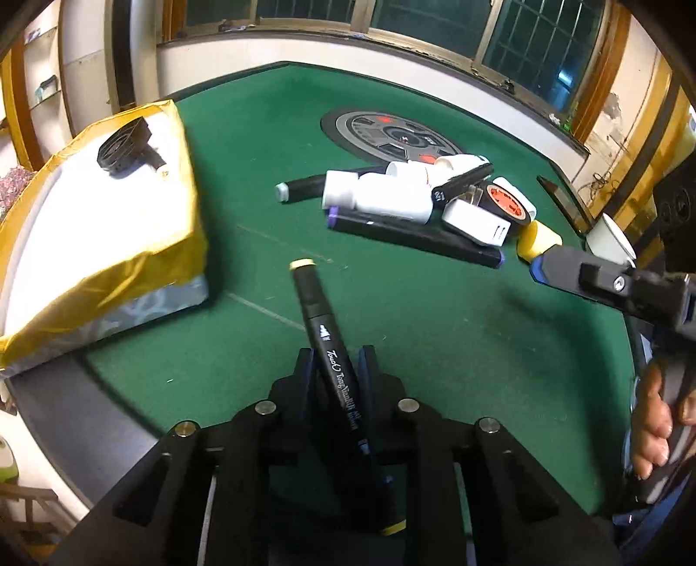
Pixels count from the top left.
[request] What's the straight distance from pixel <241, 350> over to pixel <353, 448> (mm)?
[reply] Around 71mm, point to point.
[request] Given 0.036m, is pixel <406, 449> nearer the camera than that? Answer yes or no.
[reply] No
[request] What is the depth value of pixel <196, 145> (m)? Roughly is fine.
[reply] About 0.23m from the camera.
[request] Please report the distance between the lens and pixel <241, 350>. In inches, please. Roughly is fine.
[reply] I'd say 5in.
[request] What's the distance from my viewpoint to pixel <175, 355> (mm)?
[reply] It's 117mm away.
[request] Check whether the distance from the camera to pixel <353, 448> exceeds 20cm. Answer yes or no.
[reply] No
